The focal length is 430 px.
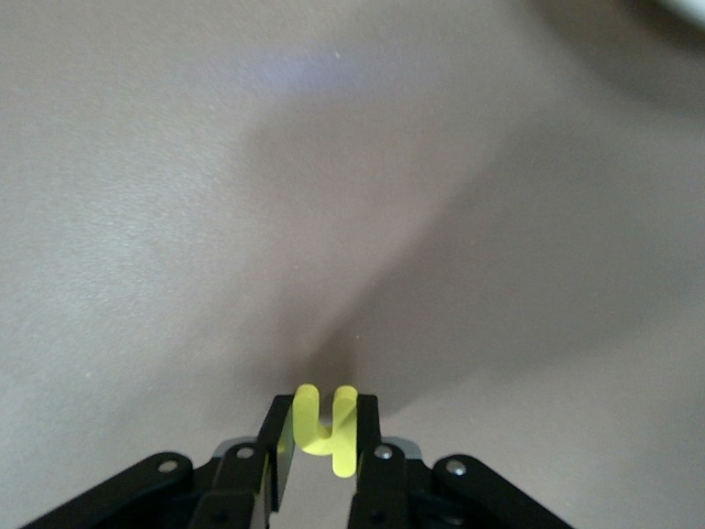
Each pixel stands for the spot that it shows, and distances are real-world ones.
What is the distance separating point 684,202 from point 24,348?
25.0 cm

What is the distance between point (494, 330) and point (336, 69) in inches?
4.34

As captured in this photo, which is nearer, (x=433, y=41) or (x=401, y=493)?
(x=401, y=493)

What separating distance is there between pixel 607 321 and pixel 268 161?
0.143 m

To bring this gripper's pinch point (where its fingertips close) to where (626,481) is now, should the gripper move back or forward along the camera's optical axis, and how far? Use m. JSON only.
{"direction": "forward", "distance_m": 0.021}

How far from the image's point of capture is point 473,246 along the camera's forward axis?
156mm

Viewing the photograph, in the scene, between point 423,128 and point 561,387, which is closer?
point 423,128

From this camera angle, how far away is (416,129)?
146 mm

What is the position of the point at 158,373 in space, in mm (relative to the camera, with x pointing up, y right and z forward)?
(-40, -75, 160)

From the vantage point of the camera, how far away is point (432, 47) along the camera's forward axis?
5.51 inches

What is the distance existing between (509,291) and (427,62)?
8.7cm

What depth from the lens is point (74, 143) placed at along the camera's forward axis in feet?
0.460

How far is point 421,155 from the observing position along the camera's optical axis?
0.485ft

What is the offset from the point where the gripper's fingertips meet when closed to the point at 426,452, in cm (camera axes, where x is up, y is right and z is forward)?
(-1.7, 4.0, 1.2)

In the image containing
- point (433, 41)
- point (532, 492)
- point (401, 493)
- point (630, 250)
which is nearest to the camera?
point (401, 493)

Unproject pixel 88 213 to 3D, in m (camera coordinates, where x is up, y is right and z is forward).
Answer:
(0.018, -0.092, 0.146)

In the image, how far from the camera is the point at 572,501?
0.186 m

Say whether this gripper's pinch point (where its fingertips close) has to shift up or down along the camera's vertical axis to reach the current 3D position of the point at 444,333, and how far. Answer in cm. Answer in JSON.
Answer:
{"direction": "up", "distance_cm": 3.4}

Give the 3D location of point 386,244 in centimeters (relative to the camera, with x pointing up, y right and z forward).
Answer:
(0.8, 1.1, 15.4)

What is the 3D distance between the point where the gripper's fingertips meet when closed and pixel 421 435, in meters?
0.040

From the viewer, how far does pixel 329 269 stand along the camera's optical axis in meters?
0.155

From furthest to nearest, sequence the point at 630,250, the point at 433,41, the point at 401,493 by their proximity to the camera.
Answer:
the point at 630,250, the point at 433,41, the point at 401,493

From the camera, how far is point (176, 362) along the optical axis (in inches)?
6.30

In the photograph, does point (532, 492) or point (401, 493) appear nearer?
point (401, 493)

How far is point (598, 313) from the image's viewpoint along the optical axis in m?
0.166

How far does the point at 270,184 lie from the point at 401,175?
46 mm

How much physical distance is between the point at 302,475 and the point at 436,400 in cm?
6.3
